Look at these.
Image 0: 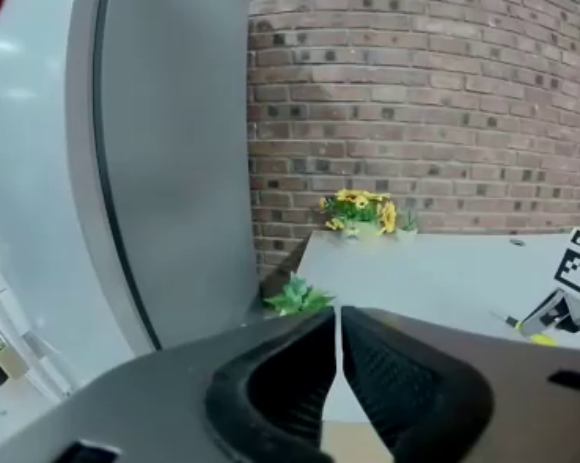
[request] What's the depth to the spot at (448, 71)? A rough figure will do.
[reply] Its depth is about 51 cm.
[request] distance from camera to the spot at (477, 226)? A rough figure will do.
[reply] Its depth is about 69 cm.
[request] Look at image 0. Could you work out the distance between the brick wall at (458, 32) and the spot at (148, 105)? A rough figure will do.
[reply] ~84 cm
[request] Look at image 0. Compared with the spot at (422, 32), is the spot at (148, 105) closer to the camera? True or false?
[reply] True.
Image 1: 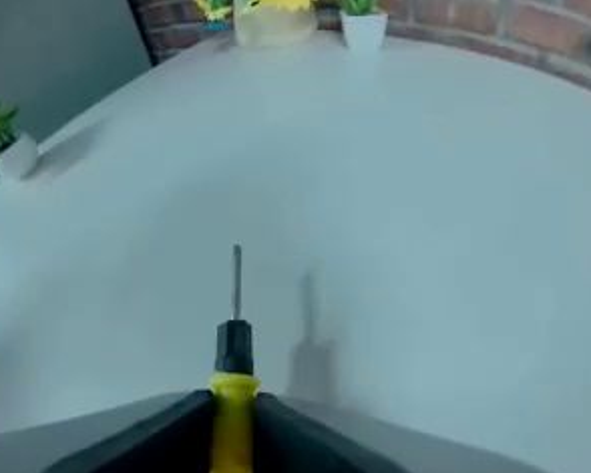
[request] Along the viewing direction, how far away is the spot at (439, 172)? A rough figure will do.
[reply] About 21 cm.
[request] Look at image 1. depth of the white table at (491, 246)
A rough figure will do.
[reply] Maybe 17 cm.
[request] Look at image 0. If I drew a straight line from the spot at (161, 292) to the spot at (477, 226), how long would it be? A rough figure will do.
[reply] ~93 cm
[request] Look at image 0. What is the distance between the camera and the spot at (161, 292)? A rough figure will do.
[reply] Looks like 37 cm.
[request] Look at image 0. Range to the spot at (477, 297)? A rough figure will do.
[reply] Its depth is about 43 cm.
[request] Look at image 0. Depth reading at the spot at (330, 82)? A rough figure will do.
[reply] That's 62 cm.
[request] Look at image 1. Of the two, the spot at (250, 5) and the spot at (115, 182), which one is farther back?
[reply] The spot at (250, 5) is further away.
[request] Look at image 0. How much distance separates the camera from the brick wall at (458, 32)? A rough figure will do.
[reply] The brick wall at (458, 32) sits about 45 cm away.
